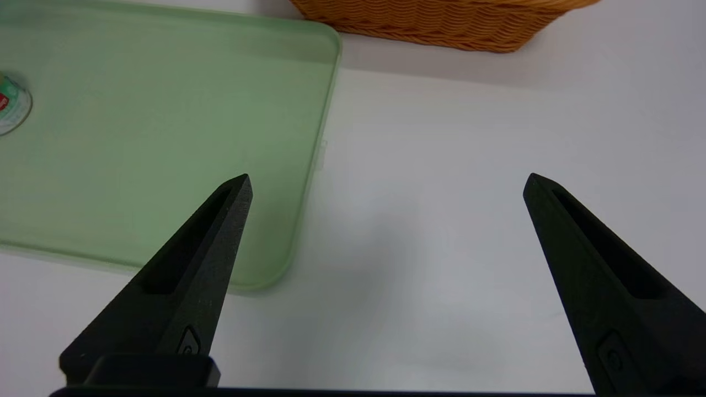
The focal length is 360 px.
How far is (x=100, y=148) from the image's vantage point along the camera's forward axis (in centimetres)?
31.5

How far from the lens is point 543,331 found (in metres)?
0.25

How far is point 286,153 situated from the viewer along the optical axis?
30.8 cm

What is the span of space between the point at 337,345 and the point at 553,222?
0.19 meters

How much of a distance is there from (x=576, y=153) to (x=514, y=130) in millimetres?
54

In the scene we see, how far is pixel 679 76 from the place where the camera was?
0.33 meters

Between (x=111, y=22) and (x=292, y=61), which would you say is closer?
(x=292, y=61)

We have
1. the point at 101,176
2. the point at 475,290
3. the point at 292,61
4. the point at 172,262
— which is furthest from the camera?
the point at 292,61

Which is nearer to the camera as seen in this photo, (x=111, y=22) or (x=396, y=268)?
(x=396, y=268)

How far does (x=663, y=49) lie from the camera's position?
0.34 metres

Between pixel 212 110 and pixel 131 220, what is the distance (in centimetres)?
11.7

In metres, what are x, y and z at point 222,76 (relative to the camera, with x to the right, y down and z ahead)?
(-0.127, -0.119, 0.341)

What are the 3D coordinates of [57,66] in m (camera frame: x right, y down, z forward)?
(-0.294, -0.132, 0.349)

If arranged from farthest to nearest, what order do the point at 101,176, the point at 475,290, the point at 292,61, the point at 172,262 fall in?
1. the point at 292,61
2. the point at 101,176
3. the point at 475,290
4. the point at 172,262

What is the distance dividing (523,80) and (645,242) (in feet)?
0.56

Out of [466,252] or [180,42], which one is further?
[180,42]

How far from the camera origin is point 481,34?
1.062 ft

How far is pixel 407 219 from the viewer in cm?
28.7

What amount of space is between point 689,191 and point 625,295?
0.31 m

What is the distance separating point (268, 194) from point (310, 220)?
4.2 cm

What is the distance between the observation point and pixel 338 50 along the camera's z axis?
0.34 metres

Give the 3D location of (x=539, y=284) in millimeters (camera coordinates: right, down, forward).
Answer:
(137, 63, 266)

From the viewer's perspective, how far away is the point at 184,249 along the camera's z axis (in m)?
0.09
